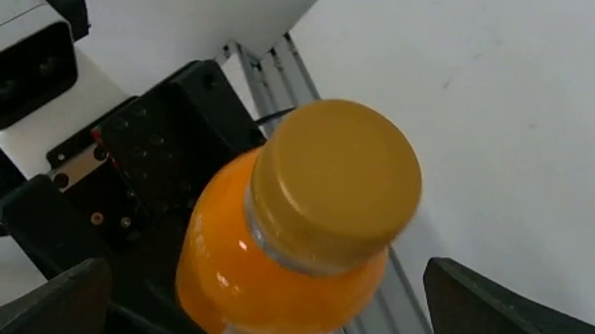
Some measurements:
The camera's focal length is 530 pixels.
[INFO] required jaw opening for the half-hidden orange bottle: 6 cm
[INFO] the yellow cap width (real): 4 cm
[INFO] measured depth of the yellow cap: 12 cm
